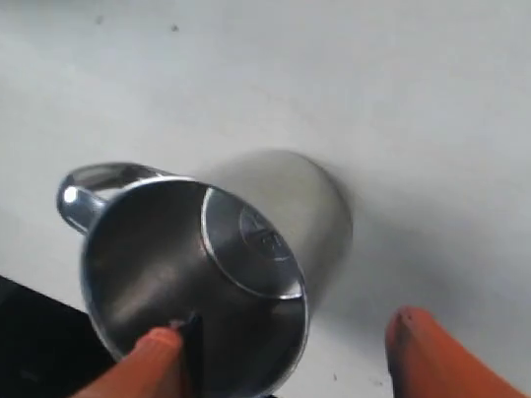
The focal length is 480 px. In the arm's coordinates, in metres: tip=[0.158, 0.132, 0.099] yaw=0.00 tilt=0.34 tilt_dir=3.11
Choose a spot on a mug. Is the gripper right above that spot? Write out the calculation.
Mug: at (238, 251)
Spot straight below the gripper: (380, 211)
Error right in the image ≈ -0.068 m
Error up in the image ≈ -0.029 m
Image right, in the arm's axes = (cos(yaw), sin(yaw)) = (cos(0.00), sin(0.00)) = (1.000, 0.000)
Image up, in the arm's axes = (-sin(yaw), cos(yaw)) = (0.000, 1.000)
Move = error right * image right + error up * image up = -0.068 * (1.000, 0.000) + (-0.029) * (0.000, 1.000) = (-0.068, -0.029) m
New position = tip + move = (0.158, 0.132) + (-0.068, -0.029) = (0.090, 0.103) m
Length of the move = sqrt((-0.068)^2 + (-0.029)^2) = 0.074 m
Lined up (within 0.02 m)? 0.074 >= 0.02, so no
